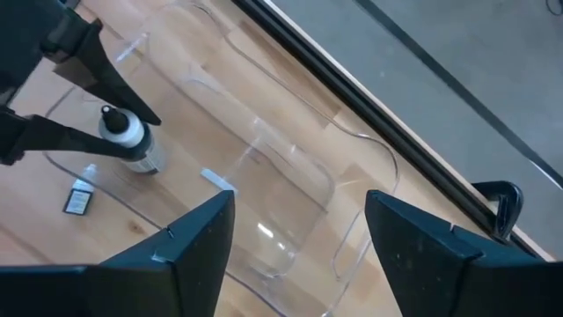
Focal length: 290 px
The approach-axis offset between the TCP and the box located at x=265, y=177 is 0.210 m.
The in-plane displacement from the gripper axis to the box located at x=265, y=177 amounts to 0.029 m to the left and 0.083 m down.
